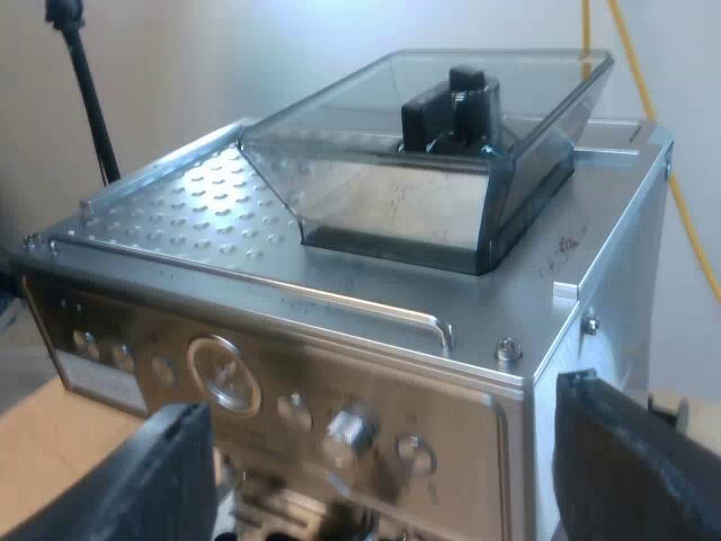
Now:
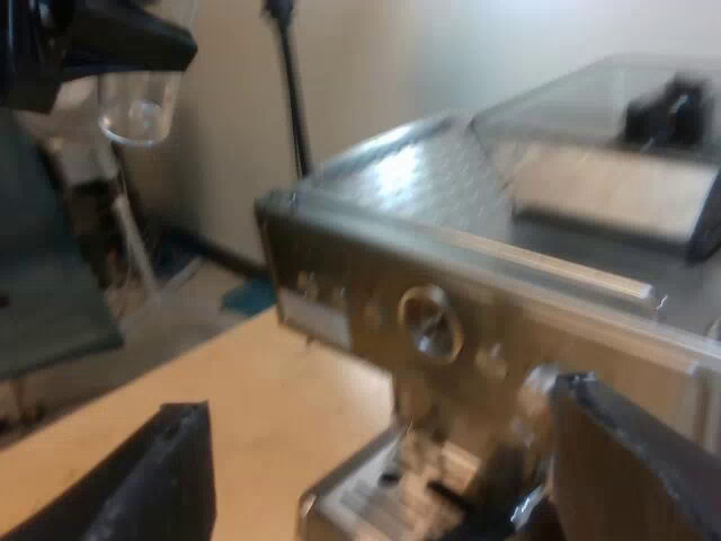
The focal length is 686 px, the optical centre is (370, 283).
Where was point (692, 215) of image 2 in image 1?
[475, 226]
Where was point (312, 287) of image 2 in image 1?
[92, 348]
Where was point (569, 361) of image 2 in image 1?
[371, 402]
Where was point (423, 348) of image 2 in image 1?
[223, 403]
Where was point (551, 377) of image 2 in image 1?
[355, 423]
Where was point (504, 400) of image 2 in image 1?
[316, 449]
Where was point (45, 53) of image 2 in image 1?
out of view
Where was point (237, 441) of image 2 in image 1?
hidden
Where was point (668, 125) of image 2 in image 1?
[446, 126]
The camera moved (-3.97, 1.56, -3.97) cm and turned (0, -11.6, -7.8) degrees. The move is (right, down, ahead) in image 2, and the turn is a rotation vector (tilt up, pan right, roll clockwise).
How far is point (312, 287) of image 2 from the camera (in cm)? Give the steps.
Match in image 1: (92, 348)
Lens distortion: small
Without the rotation = (92, 348) rotated by (0, 11.6, 7.8) degrees = (237, 317)
Disparity in x = 237 - 312 = -75 px
Pixels from centre = 237 - 370 = -133 px
Depth = (focal length * move right - pixels from centre * move ahead) / disparity = (686 * (-3.97) - (-133) * (-3.97)) / (-75) = (-2723.42 - 528.01) / (-75) = -3251.43 / (-75) = 43.4 cm
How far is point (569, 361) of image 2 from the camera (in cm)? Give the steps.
Match in image 1: (371, 402)
Lens distortion: small
Without the rotation = (371, 402) rotated by (0, 11.6, 7.8) degrees = (495, 413)
Disparity in x = 495 - 569 = -74 px
Pixels from centre = 495 - 370 = 125 px
Depth = (focal length * move right - pixels from centre * move ahead) / disparity = (686 * (-3.97) - 125 * (-3.97)) / (-74) = (-2723.42 - (-496.25)) / (-74) = -2227.17 / (-74) = 30.1 cm
